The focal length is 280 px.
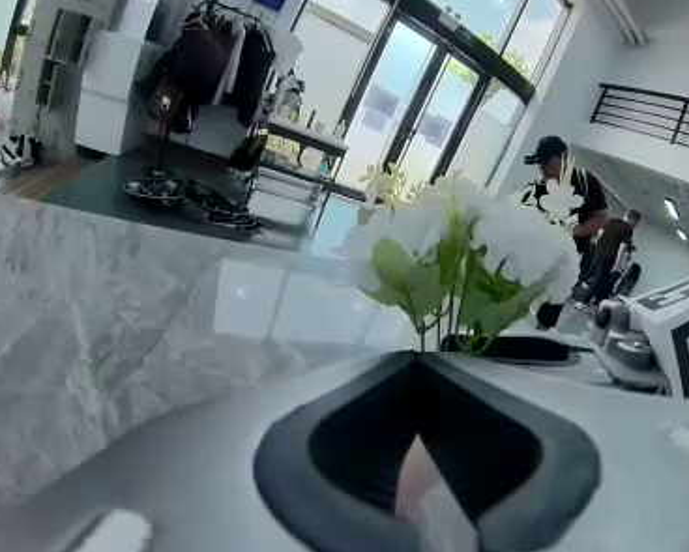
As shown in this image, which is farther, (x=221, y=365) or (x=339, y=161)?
(x=339, y=161)

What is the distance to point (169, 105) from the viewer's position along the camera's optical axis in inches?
68.99

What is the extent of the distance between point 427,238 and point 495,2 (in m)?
4.47

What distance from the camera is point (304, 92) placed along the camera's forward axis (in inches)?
98.40

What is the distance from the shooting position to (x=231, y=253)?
51.2 cm

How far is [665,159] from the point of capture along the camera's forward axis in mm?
2055

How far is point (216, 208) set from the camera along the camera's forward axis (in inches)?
76.99

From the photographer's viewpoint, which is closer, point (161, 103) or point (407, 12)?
point (161, 103)

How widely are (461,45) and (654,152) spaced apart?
3.21 meters

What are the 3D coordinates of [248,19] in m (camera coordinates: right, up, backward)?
(-1.000, 2.174, -1.897)

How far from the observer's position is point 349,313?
49.6 centimetres

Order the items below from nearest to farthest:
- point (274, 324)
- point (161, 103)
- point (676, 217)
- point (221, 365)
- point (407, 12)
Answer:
point (221, 365) < point (274, 324) < point (161, 103) < point (407, 12) < point (676, 217)

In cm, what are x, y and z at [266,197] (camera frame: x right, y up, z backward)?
(-77.9, 74.4, -273.7)

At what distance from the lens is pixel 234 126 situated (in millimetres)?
2456

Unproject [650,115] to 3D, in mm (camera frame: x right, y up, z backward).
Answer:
(4416, 2182, -2152)

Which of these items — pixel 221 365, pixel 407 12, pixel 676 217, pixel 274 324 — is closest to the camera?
pixel 221 365

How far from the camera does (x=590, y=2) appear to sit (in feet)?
6.35

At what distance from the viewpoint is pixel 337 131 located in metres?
2.50

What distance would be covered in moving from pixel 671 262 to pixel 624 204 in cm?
154.7

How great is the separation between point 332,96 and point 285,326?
3166 millimetres

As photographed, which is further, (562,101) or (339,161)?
(562,101)

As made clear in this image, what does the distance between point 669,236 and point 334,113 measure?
6554mm

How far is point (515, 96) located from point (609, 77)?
6.706ft
